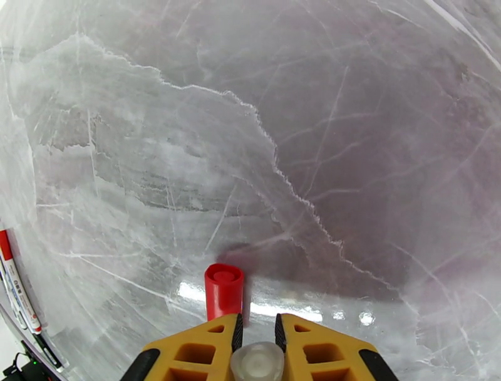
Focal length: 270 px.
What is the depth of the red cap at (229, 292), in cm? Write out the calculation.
True size ~ 1.5 cm
Edge pixels: (205, 292), (243, 292)
Size in the image = 243 - 205 = 38 px
Depth = focal length * true size / size in the image = 270 * 1.5 / 38 = 10.7 cm
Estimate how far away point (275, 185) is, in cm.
10.1
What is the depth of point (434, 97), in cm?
7.8
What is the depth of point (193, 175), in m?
0.110
